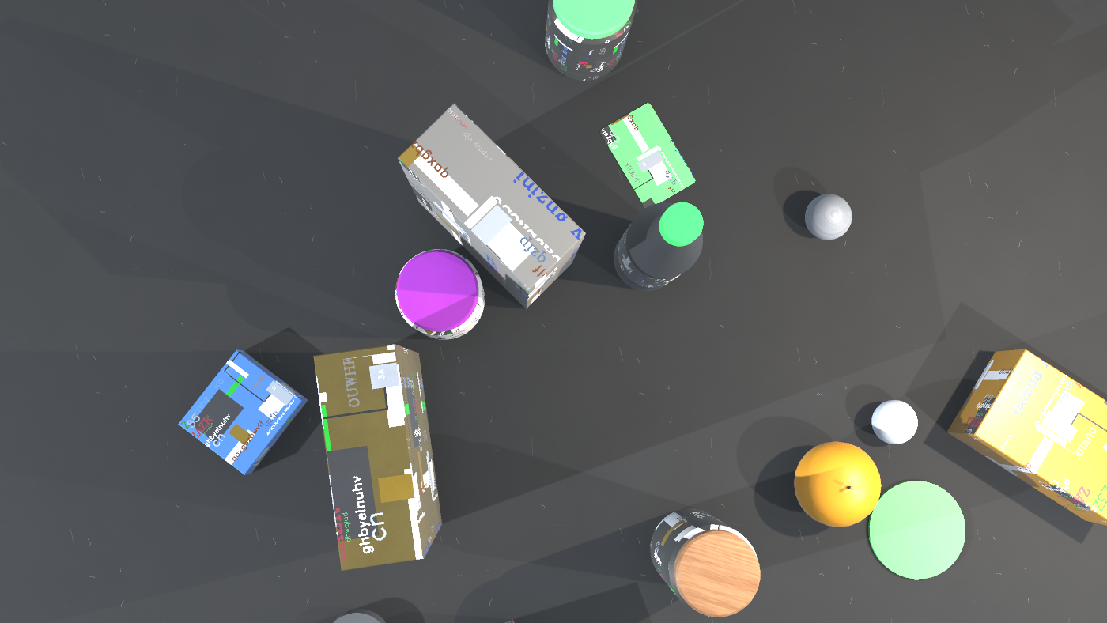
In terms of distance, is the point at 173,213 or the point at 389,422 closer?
the point at 389,422

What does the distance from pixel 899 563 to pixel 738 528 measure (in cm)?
14.9

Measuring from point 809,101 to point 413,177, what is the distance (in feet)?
1.35

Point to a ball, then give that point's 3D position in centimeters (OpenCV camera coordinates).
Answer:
[894,421], at (30.2, 9.8, 103.3)

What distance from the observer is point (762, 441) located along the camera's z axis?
3.501ft

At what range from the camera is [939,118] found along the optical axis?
1093 mm

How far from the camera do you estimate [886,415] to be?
40.85 inches

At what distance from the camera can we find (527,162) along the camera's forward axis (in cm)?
107.7

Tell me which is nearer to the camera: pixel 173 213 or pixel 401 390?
pixel 401 390

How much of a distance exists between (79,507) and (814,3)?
2.670 feet

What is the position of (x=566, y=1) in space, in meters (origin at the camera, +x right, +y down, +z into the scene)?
(0.011, -0.251, 0.947)

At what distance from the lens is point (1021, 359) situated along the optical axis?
1.01 meters

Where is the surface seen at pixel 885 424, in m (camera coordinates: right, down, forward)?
(0.294, 0.100, 1.037)

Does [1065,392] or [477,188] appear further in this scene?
[1065,392]

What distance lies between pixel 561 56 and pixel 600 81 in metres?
0.07

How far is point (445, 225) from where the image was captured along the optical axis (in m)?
1.03

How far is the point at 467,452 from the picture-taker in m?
1.06

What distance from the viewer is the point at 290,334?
3.473 feet
